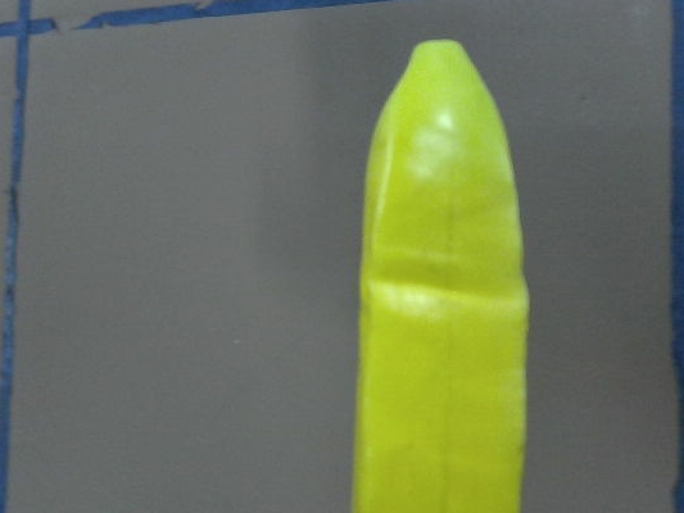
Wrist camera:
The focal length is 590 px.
> Distance from the surface at (585, 294) to the surface at (16, 225)? Tell me briefly.
The Euclidean distance from the surface at (16, 225) to the surface at (585, 294) measures 0.353 m.
> Distance from the surface at (454, 121) to the surface at (678, 458)? Tell me briefly.
The Euclidean distance from the surface at (678, 458) to the surface at (454, 121) measures 0.245 m.
> Distance from the surface at (241, 7) to the surface at (384, 435)? Tell me briefly.
The Euclidean distance from the surface at (384, 435) to the surface at (241, 7) measures 0.312 m.
